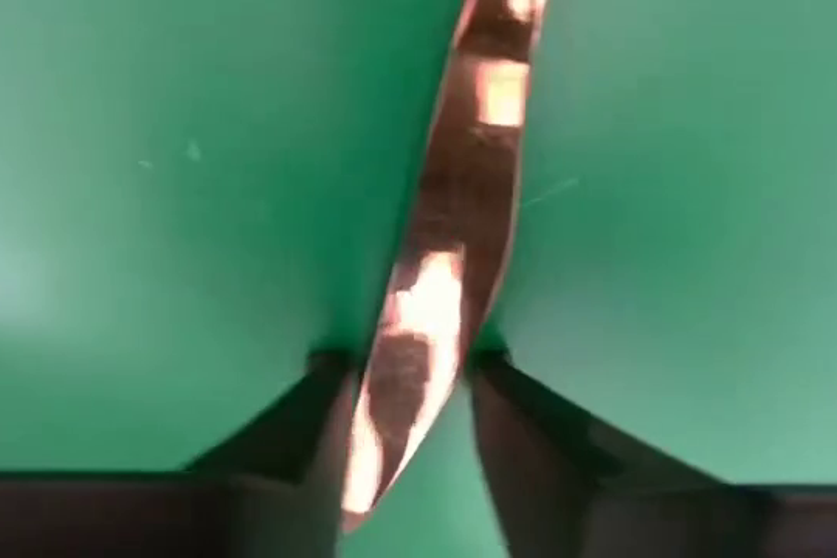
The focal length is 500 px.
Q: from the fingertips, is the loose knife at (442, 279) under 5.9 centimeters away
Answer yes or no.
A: yes
